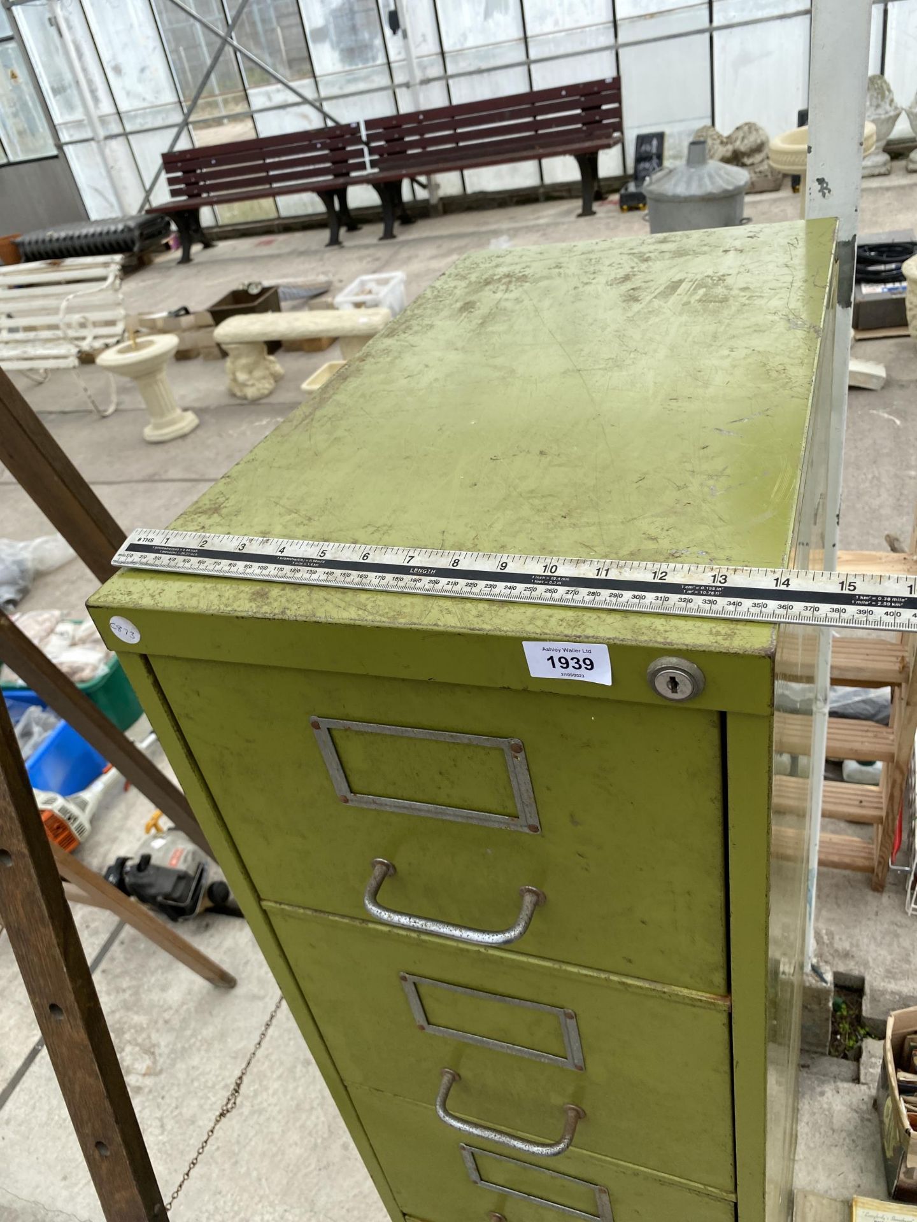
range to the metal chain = 1.83m
